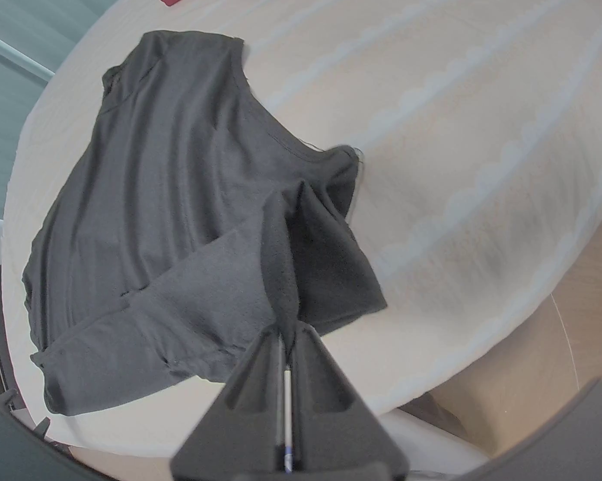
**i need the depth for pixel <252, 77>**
17.0 cm

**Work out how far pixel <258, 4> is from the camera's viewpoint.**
17.9 cm

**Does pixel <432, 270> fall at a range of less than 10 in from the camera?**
Yes

